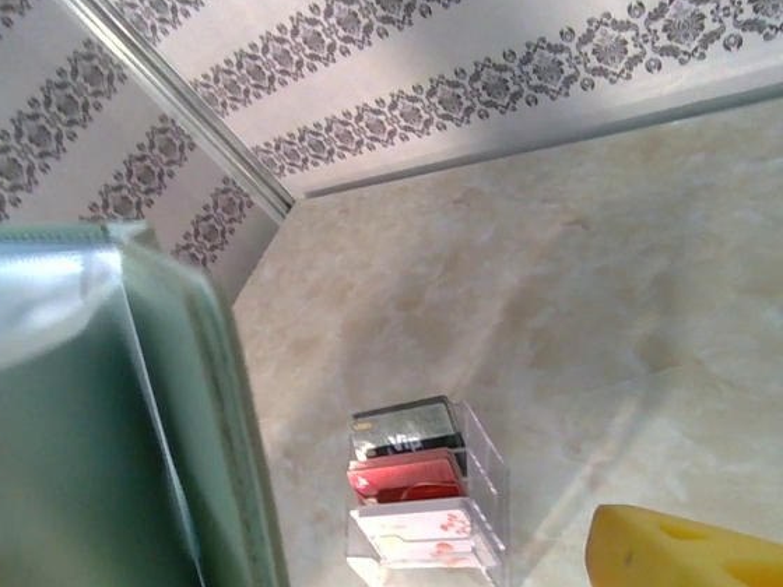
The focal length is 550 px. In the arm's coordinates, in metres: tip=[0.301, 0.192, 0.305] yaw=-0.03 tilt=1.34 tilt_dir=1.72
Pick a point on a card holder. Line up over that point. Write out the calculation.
Card holder: pixel (70, 446)
Where the gripper would land: below the image
Gap right in the image ≈ -0.010 m
Gap up in the image ≈ -0.002 m
Image right, in the arm's axes = (cos(yaw), sin(yaw)) = (cos(-0.03), sin(-0.03)) = (1.000, -0.030)
Image up, in the arm's axes = (-sin(yaw), cos(yaw)) = (0.030, 1.000)
Move = gap right × image right + gap up × image up = -0.010 × (1.000, -0.030) + (-0.002) × (0.030, 1.000) = (-0.010, -0.002) m
New position = tip + move = (0.301, 0.192) + (-0.010, -0.002) = (0.291, 0.190) m
Length of the move = √((-0.010)² + (-0.002)²) = 0.010 m
Lined up already (within 0.02 m)? 0.010 < 0.02, so yes
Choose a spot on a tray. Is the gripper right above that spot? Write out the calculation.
Tray: pixel (490, 535)
Where the gripper would land: below the image
Gap right in the image ≈ -0.076 m
Gap up in the image ≈ 0.126 m
Image right, in the arm's axes = (cos(yaw), sin(yaw)) = (cos(-0.03), sin(-0.03)) = (1.000, -0.030)
Image up, in the arm's axes = (-sin(yaw), cos(yaw)) = (0.030, 1.000)
Move = gap right × image right + gap up × image up = -0.076 × (1.000, -0.030) + 0.126 × (0.030, 1.000) = (-0.072, 0.128) m
New position = tip + move = (0.301, 0.192) + (-0.072, 0.128) = (0.229, 0.320) m
Length of the move = √((-0.072)² + 0.128²) = 0.147 m
Lined up (within 0.02 m)? 0.147 ≥ 0.02, so no
